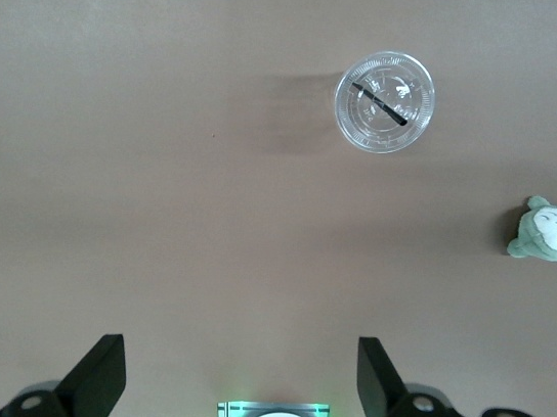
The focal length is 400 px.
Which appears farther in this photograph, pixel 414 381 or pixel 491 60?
pixel 414 381

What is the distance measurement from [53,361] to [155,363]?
0.172m

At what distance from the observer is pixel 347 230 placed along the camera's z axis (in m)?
0.589

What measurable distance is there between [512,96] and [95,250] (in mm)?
629

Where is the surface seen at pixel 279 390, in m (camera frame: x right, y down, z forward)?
(0.001, 0.317, 0.689)

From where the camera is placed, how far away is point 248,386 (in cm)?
68.5

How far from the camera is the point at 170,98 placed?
519 mm

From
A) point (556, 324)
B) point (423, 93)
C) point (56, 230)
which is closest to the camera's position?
point (423, 93)

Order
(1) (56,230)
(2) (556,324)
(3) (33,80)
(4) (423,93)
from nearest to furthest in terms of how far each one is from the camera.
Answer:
1. (4) (423,93)
2. (3) (33,80)
3. (1) (56,230)
4. (2) (556,324)

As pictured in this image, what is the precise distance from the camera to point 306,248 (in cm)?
59.7

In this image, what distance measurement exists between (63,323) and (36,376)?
12.7 cm

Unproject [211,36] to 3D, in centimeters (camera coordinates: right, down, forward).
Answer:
(-8.5, -21.8, 49.5)

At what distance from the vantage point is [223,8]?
0.484 meters

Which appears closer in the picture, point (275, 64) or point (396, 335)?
point (275, 64)

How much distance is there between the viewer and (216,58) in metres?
0.504

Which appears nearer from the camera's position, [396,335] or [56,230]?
[56,230]

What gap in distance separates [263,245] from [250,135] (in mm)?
166

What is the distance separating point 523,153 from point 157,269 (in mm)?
557

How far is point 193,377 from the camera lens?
26.61 inches

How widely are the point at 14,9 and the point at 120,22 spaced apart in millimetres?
130

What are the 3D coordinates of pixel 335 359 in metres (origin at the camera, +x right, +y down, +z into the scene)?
(0.095, 0.253, 0.668)

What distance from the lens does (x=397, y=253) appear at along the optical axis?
603 mm

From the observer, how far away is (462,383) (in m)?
0.689
